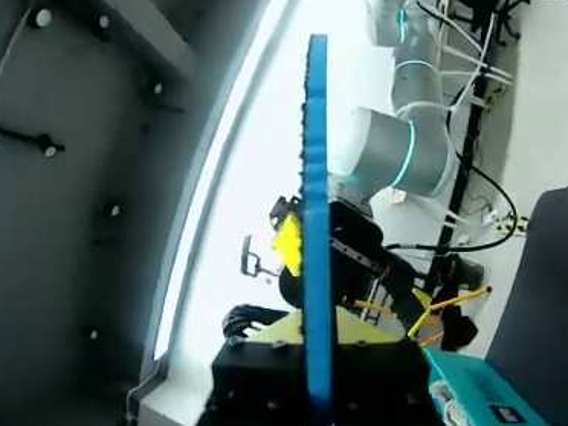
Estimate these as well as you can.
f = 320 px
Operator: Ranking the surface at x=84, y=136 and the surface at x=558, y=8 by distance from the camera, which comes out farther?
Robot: The surface at x=84, y=136
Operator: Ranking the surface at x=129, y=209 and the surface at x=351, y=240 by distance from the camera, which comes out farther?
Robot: The surface at x=129, y=209
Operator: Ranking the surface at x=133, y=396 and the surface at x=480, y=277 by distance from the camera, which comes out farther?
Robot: The surface at x=133, y=396
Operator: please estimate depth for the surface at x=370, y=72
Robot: 3.04m
